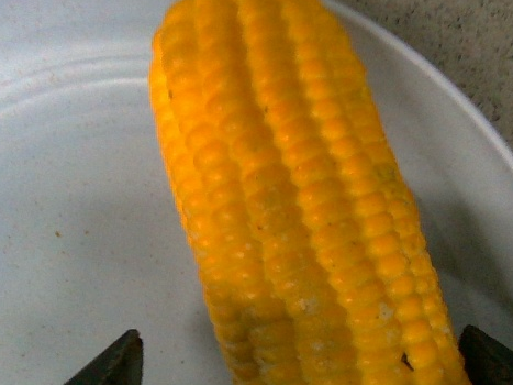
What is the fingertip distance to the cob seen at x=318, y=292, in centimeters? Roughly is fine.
3 centimeters.
